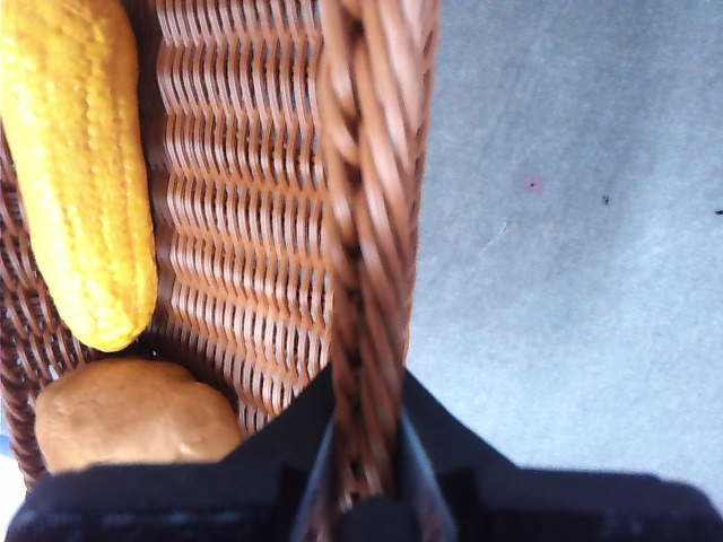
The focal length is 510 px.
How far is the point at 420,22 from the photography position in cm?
8.1

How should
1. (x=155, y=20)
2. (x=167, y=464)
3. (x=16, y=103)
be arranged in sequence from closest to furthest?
(x=167, y=464), (x=16, y=103), (x=155, y=20)

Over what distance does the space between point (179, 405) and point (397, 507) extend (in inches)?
5.39

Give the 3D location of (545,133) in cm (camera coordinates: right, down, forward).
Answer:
(9.4, -7.3, 27.4)

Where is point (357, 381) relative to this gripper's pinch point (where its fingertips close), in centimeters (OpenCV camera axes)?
(-0.2, -0.4, -3.3)

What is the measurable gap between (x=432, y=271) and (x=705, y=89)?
165 millimetres

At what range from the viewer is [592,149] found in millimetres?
270

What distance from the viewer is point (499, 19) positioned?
271mm

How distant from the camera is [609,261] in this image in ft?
0.908

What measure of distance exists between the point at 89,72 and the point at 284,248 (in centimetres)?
8.7

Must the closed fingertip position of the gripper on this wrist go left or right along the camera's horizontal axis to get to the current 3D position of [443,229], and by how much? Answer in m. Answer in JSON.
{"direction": "right", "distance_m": 0.043}

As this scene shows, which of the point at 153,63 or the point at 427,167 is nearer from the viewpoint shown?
the point at 153,63

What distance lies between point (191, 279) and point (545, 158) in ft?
0.630

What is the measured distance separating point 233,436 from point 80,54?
0.144 meters

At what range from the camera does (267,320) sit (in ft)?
0.618

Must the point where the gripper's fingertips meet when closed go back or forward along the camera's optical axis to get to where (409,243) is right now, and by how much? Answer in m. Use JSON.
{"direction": "back", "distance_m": 0.041}

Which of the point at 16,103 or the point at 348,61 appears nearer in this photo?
the point at 348,61

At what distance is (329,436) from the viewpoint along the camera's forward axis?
9.0 cm

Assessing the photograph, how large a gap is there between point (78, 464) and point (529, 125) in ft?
0.844

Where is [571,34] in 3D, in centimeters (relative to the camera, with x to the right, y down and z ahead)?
(10.3, -12.1, 26.4)

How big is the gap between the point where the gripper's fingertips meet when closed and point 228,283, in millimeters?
84

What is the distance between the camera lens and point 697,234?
0.264m

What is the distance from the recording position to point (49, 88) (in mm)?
166

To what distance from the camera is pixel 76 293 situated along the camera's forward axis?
0.616 ft

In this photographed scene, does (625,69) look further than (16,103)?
Yes

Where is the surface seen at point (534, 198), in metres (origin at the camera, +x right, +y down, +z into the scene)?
(0.091, -0.039, 0.281)

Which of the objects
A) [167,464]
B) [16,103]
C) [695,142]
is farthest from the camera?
[695,142]
